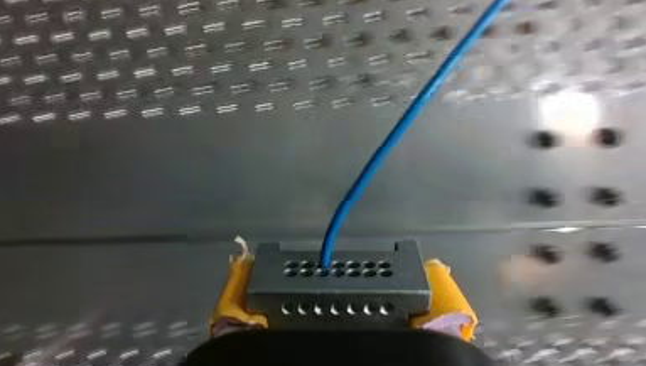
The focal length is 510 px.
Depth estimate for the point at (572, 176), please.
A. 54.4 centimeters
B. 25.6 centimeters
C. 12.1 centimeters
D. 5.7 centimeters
B. 25.6 centimeters
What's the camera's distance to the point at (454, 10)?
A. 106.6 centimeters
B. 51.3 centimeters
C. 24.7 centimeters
C. 24.7 centimeters
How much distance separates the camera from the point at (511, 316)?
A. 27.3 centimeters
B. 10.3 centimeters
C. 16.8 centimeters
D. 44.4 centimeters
A. 27.3 centimeters
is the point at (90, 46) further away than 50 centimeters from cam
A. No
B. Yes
A. No
